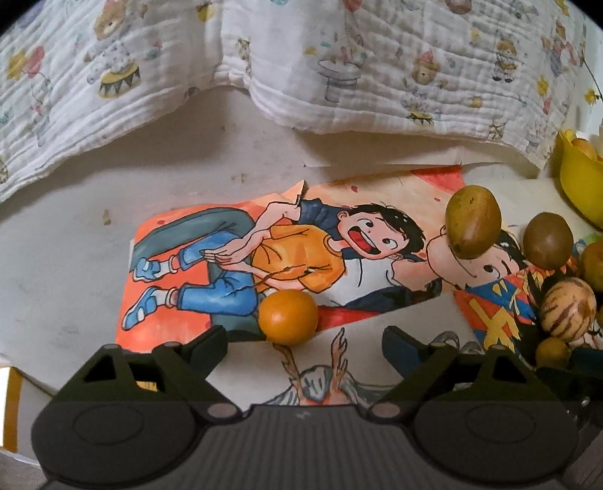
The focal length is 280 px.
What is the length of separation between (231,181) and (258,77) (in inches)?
4.73

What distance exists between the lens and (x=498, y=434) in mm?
41

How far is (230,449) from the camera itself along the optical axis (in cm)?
4.5

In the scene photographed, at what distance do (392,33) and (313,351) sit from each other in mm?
231

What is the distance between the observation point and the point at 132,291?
0.190 metres

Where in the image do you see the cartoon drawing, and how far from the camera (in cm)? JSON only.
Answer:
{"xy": [225, 256], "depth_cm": 21.3}

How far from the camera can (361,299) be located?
0.617ft

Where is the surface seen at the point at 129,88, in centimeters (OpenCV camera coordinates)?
(-11.9, -11.7, 13.4)

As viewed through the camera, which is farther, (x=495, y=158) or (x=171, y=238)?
(x=495, y=158)

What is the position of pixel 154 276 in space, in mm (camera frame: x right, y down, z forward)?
(-117, 11, 195)

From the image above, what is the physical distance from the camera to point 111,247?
0.254 meters

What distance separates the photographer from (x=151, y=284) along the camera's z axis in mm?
188

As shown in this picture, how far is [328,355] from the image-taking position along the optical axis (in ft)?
0.519

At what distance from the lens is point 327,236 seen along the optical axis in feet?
0.770

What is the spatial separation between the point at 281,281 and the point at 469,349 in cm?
13.9

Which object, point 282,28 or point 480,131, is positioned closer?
point 282,28

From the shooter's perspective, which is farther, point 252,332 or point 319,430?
point 252,332

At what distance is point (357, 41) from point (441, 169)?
0.202m
